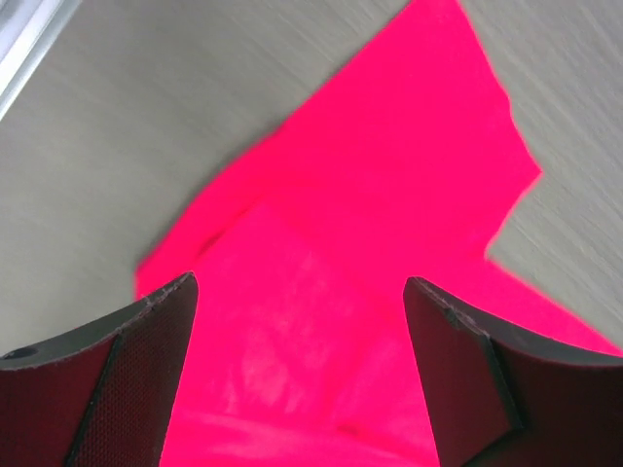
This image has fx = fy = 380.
Between the spot at (504, 132) and the spot at (512, 348), the one closer to the camera is the spot at (512, 348).
Between the spot at (107, 366) and the spot at (588, 60), the one closer to the camera is the spot at (107, 366).
The camera sees the spot at (408, 178) at a depth of 316 mm.
